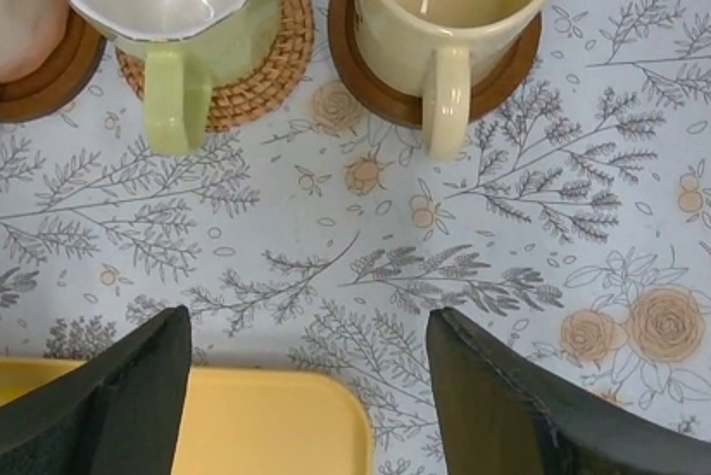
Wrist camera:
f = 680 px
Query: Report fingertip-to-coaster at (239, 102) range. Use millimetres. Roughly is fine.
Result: About 227 millimeters straight-line.
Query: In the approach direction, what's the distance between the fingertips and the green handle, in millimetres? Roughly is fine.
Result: 124 millimeters ahead.
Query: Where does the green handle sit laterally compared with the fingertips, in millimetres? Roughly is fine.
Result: I'd say 50 millimeters to the left.
